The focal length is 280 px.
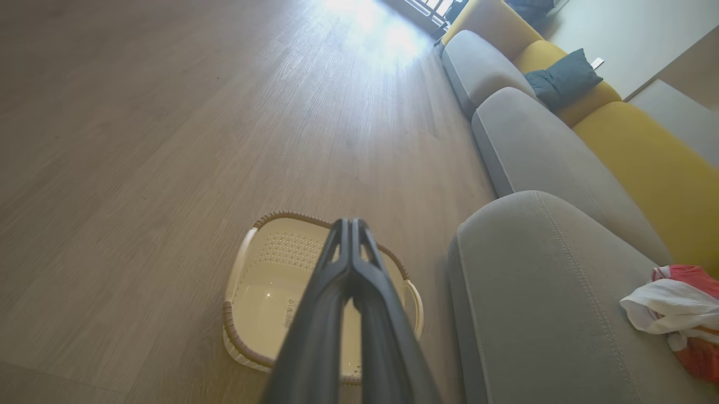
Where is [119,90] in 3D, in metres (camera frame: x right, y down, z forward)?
(-0.550, -0.240, 0.616)

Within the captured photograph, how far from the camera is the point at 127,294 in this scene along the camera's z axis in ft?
1.338

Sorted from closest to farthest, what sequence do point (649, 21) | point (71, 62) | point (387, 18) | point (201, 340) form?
point (201, 340) → point (71, 62) → point (649, 21) → point (387, 18)

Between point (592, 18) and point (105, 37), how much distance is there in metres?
3.131

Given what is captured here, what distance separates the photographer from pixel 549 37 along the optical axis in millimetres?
2484

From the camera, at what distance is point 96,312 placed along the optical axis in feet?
1.232

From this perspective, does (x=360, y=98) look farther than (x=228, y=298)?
Yes

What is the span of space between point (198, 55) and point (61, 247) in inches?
26.29

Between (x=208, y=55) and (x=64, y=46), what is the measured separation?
1.133ft

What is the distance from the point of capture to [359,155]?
0.944m

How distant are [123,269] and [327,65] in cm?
109.8

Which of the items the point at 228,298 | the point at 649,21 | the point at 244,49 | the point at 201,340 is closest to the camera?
the point at 228,298

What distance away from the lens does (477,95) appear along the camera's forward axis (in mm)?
1694

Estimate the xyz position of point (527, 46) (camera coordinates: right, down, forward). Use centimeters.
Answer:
(142.8, -124.4, 226.7)

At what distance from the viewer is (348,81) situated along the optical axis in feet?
4.087

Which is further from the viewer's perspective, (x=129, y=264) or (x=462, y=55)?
(x=462, y=55)

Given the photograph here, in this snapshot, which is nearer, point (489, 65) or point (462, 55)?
point (489, 65)

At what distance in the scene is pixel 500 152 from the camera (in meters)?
1.318

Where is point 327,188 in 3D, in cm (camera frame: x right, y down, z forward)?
(-8.3, -1.6, 76.8)

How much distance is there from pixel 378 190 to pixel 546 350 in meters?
0.573

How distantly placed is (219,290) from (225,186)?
23.3 centimetres

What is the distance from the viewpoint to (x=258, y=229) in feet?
1.415

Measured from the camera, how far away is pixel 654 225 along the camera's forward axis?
107.3 cm
